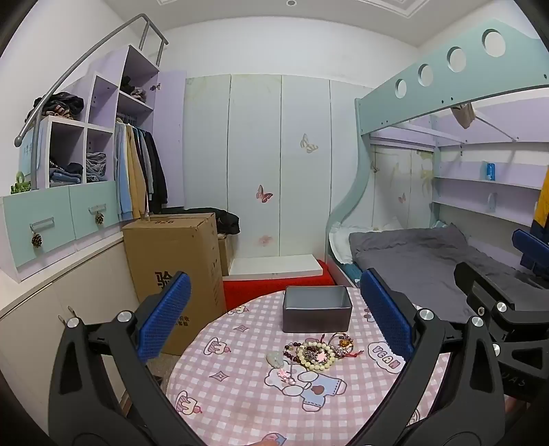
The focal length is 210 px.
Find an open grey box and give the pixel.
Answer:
(317,308)

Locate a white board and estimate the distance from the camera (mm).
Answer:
[275, 273], 1365 mm

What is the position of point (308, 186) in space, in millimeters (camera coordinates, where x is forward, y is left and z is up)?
(1600, -247, 192)

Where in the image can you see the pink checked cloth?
[240, 405]

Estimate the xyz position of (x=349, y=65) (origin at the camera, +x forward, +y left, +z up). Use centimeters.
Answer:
(145.3, -63.4, 127.5)

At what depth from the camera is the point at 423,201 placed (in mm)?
1682

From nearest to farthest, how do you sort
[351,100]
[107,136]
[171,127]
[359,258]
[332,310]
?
[332,310] → [107,136] → [359,258] → [171,127] → [351,100]

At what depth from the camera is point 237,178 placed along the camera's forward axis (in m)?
1.548

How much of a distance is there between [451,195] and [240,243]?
1921mm

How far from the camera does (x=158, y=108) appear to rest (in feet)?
4.303

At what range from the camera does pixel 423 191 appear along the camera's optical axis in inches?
65.60

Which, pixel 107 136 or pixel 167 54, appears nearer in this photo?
pixel 107 136

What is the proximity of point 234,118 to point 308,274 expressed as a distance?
1.245 metres

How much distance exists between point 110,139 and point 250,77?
1.119 meters

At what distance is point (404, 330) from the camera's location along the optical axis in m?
0.061

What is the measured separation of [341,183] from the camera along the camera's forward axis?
63.46 inches

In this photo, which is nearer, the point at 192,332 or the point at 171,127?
the point at 192,332

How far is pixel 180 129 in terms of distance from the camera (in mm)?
1395

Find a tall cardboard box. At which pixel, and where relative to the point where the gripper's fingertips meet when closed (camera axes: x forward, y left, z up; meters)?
(175, 260), offset (0.751, 0.463, -0.192)

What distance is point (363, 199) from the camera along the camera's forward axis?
64.65 inches

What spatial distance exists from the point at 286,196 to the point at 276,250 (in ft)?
1.423
